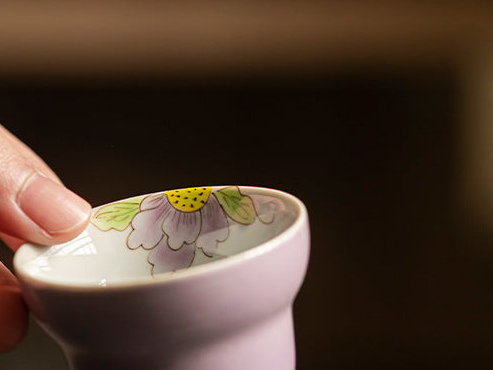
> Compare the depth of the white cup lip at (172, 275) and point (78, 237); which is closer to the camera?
the white cup lip at (172, 275)
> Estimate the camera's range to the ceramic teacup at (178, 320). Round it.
0.27 m
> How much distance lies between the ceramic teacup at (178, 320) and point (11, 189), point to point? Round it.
0.07 m
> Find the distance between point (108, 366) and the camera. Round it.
0.29 m
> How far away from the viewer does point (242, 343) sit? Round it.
0.29 m
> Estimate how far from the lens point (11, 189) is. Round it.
0.33 m
